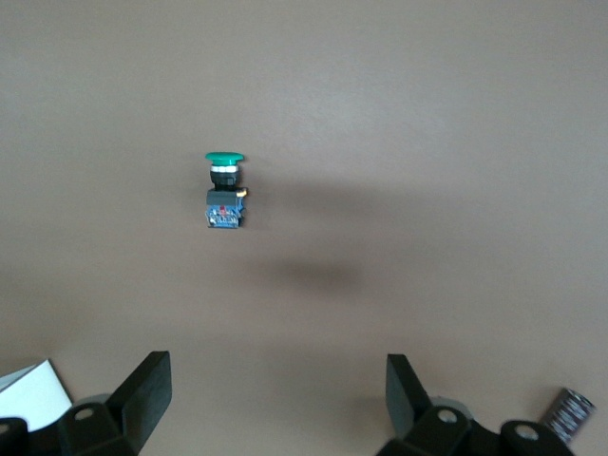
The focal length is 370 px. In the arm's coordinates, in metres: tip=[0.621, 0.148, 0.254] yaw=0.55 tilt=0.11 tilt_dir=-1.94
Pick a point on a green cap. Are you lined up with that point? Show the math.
Green cap: at (220, 159)
Going straight down, the gripper lands at: (314, 241)
Offset right in the picture ≈ -0.091 m
Offset up in the picture ≈ 0.092 m
Picture right, in the arm's axes = (cos(yaw), sin(yaw)) = (cos(0.55), sin(0.55)) = (0.853, 0.523)
Picture up, in the arm's axes = (-sin(yaw), cos(yaw)) = (-0.523, 0.853)
Move = offset right · picture right + offset up · picture up = -0.091 · (0.853, 0.523) + 0.092 · (-0.523, 0.853) = (-0.126, 0.031) m
New position = tip + move = (0.621, 0.148) + (-0.126, 0.031) = (0.495, 0.179) m
Length of the move = √((-0.126)² + 0.031²) = 0.130 m
Lined up (within 0.02 m)? 0.130 ≥ 0.02, so no
